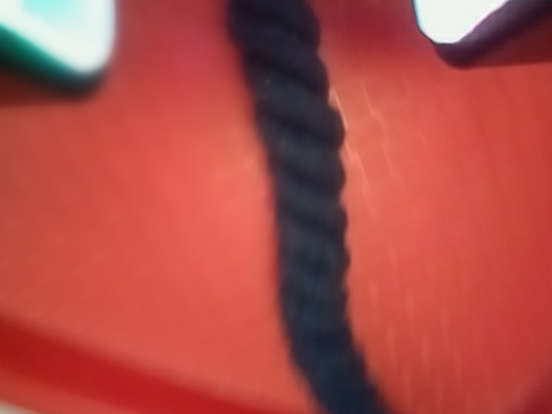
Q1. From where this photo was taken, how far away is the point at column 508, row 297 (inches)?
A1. 4.9 in

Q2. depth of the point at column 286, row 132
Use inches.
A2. 4.3 in

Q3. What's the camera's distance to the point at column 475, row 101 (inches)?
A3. 4.3 in

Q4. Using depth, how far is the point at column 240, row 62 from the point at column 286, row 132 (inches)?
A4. 0.8 in

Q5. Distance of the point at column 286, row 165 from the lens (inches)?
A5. 4.3 in

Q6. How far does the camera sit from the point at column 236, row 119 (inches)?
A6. 4.2 in

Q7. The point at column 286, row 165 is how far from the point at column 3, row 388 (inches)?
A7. 3.9 in

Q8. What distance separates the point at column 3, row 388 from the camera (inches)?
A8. 4.1 in

